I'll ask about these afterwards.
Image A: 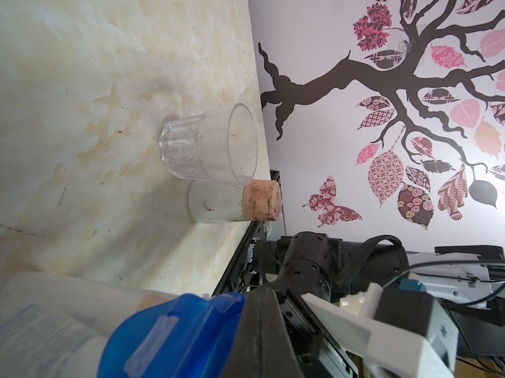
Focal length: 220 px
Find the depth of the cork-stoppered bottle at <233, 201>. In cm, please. 27.3
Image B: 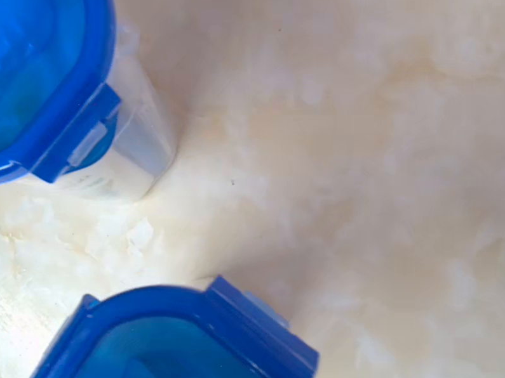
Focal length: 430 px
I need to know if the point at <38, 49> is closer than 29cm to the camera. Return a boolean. True
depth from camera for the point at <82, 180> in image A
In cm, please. 17.2
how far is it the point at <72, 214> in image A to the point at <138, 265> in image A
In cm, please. 8.2
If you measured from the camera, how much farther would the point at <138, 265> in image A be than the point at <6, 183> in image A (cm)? 9.2
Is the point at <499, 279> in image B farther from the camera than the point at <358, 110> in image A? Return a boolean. False
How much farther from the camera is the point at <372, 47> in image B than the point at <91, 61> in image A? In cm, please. 9.6
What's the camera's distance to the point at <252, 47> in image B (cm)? 27.2
